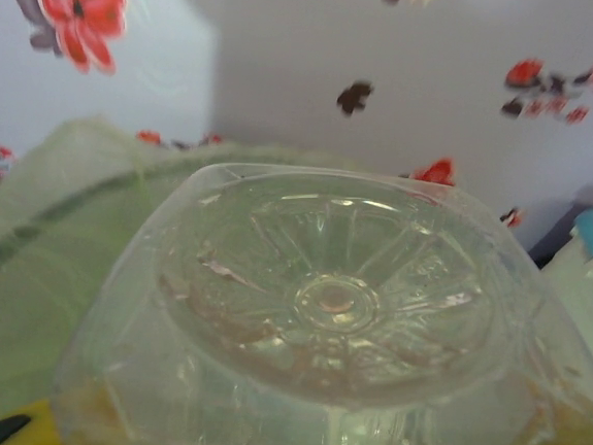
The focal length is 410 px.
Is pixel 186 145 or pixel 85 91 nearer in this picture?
pixel 85 91

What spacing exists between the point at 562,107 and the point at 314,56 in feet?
0.923

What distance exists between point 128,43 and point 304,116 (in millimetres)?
184

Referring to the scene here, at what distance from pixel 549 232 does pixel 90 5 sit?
64.6 cm

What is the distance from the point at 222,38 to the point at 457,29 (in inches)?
8.57

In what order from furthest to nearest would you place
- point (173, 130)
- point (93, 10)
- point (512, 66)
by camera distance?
1. point (173, 130)
2. point (512, 66)
3. point (93, 10)

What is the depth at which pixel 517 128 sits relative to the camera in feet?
1.491

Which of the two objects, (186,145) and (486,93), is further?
(186,145)

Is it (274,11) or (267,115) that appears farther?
(267,115)

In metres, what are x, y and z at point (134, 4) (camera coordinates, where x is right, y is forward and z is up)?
(-0.140, 0.351, 0.188)

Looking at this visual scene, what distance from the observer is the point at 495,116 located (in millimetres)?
443

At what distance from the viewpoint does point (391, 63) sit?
39.4cm

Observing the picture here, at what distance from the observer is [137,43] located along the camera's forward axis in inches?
14.82

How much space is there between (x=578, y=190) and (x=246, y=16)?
0.478m

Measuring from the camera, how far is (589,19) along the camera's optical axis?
14.29 inches

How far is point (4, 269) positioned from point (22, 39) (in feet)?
1.021

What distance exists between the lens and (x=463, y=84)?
41.3 cm

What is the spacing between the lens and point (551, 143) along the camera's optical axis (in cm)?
47.2

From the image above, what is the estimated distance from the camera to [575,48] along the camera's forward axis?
384 mm

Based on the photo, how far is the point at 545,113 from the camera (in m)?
0.440

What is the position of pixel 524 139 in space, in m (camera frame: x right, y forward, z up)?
(0.269, 0.467, 0.098)

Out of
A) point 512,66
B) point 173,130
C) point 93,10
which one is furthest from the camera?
point 173,130

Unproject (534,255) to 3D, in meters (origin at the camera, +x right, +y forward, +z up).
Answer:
(0.388, 0.645, -0.055)
